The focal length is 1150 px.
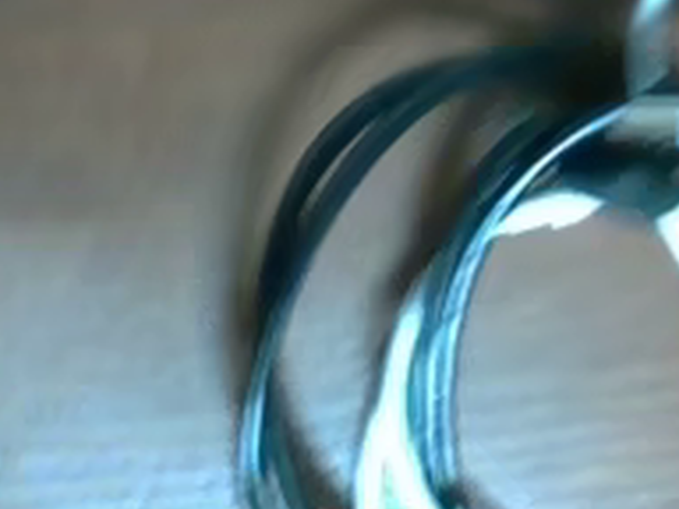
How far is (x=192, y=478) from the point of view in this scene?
20.6cm

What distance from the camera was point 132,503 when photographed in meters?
0.205

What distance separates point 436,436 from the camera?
0.209 meters

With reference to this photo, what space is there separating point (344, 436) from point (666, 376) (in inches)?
2.42

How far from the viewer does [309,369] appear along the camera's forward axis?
205mm

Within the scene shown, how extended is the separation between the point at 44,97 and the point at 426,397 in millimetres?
84

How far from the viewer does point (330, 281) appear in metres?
0.204

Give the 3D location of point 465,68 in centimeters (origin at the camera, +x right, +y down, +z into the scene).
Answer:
(2.2, -3.3, 20.1)

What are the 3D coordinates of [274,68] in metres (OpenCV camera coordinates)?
(-0.011, -0.032, 0.198)

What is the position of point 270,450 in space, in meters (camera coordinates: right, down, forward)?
(-0.012, 0.035, 0.206)

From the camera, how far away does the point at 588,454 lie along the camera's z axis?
0.699ft

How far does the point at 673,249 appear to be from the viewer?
0.210 m

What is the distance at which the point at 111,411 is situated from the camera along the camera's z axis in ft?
0.664

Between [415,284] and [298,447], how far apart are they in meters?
0.036

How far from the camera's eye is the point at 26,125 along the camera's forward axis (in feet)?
0.639

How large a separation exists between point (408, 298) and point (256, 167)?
0.035 m

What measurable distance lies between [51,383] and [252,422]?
3.5 cm

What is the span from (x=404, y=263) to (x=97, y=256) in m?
0.053
